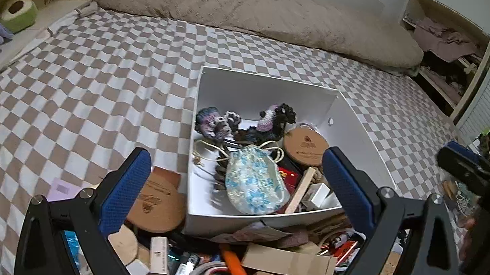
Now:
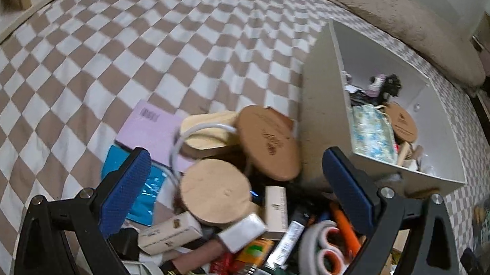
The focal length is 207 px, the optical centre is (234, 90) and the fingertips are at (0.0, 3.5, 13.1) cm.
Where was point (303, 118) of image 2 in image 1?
[188, 170]
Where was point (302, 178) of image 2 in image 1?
[184, 227]
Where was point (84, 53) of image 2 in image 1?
[13, 140]
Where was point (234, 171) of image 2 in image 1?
[124, 228]
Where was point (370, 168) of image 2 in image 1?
[214, 226]
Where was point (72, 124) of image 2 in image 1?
[15, 202]
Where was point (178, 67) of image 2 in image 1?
[80, 143]
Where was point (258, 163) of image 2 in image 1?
[134, 222]
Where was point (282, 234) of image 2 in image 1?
out of view
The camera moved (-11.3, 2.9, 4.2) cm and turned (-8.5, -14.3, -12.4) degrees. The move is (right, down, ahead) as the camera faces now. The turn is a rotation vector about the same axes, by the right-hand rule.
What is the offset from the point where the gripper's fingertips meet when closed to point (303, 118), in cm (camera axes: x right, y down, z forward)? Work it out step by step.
Match in image 1: (188, 170)
Lens distortion: too large to triangulate
Depth ≈ 28.0 cm
Right of the camera ≈ 9.8 cm
Down from the camera ≈ 4.0 cm
From the fingertips = (right, down, depth) − fingertips = (9.8, 4.0, 28.0) − (0.0, 3.5, 13.1) = (9.8, 0.5, 14.9) cm
Between the fingers? no
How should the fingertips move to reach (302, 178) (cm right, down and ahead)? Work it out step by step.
Match in image 1: (184, 227)
Lens distortion: too large to triangulate
Depth ≈ 20.5 cm
Right of the camera ≈ 7.5 cm
Down from the camera ≈ 9.8 cm
From the fingertips = (right, down, depth) − fingertips = (7.5, 9.8, 20.5) − (0.0, 3.5, 13.1) = (7.5, 6.3, 7.4) cm
Between the fingers? no
